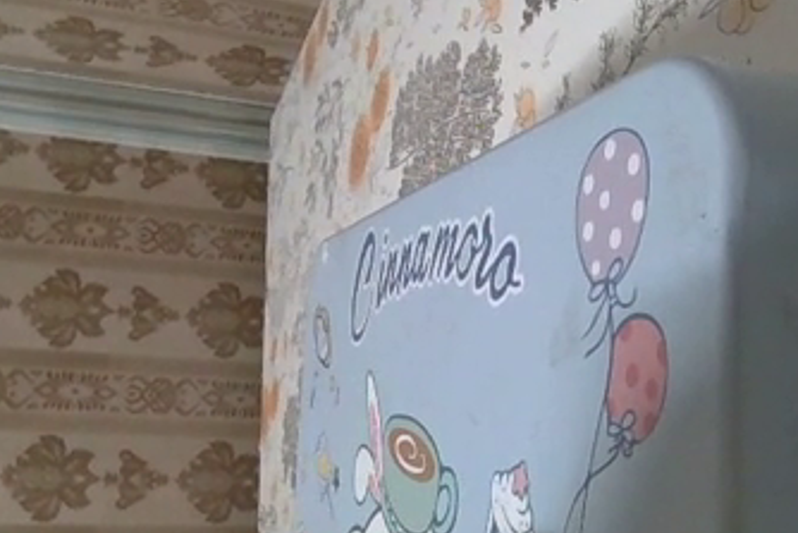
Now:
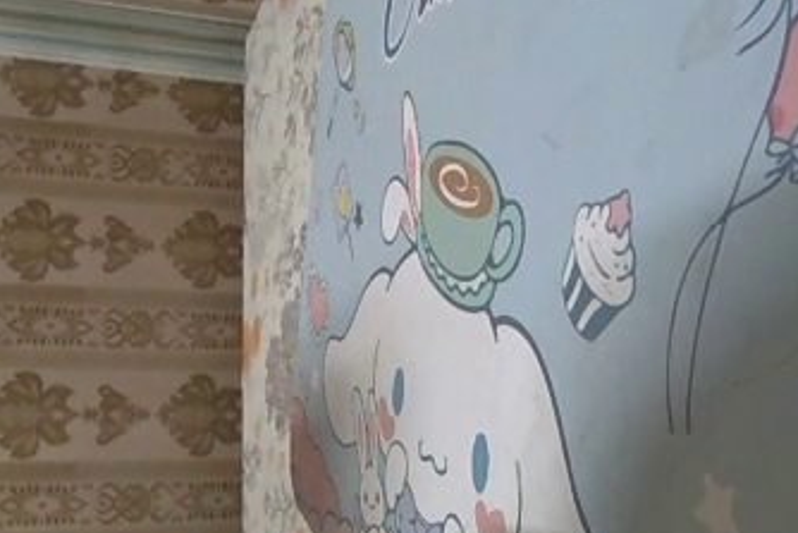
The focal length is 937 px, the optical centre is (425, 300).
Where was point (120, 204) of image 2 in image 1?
[147, 275]
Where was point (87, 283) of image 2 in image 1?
[112, 350]
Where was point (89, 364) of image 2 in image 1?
[111, 429]
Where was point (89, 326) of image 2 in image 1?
[113, 392]
